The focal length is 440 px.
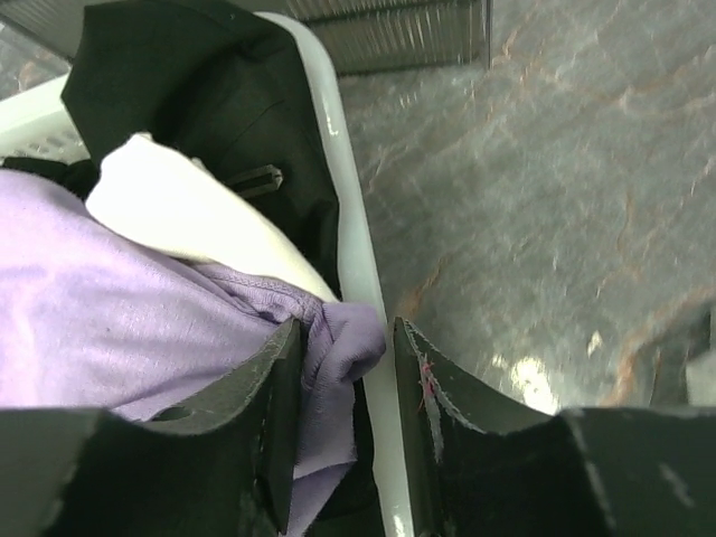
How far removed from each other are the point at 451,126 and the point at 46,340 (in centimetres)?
21.8

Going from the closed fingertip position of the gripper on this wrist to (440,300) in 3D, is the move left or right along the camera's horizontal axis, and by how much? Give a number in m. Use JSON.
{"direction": "right", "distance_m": 0.049}

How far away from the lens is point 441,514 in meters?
0.073

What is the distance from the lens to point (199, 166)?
0.146 m

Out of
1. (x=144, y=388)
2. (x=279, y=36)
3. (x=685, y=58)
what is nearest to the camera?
(x=144, y=388)

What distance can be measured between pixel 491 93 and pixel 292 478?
22.4cm

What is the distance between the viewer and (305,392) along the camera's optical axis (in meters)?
0.139

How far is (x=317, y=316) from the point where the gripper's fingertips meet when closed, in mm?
13

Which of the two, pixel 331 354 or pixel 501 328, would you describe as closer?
pixel 331 354

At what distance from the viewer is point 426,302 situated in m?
0.246

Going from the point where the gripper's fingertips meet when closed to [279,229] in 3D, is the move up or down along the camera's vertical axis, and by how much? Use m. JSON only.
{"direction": "up", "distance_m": 0.034}

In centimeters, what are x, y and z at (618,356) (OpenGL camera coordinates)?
(13.1, -4.3, -21.7)

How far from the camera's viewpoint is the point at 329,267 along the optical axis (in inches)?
6.12

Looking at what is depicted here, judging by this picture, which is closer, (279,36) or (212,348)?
(212,348)

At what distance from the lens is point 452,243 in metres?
0.245

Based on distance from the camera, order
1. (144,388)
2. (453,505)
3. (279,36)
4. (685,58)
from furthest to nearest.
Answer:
(685,58)
(279,36)
(144,388)
(453,505)

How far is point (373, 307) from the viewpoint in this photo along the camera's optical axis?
0.150 meters

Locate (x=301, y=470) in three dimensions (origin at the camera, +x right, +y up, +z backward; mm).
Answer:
(-17, -62, -135)

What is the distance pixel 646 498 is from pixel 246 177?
0.149 meters

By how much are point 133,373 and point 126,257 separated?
38mm

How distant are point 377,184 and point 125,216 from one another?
15.3 centimetres

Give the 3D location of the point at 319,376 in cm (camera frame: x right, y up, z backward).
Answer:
(-1.2, -3.4, -13.9)

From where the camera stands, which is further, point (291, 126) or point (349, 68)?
point (349, 68)

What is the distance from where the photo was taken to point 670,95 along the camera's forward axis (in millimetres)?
222

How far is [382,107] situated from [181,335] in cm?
18.6

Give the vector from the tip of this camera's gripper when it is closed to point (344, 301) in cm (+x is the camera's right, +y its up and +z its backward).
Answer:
(-0.2, 1.0, -0.6)

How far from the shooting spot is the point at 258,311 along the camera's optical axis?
149 millimetres
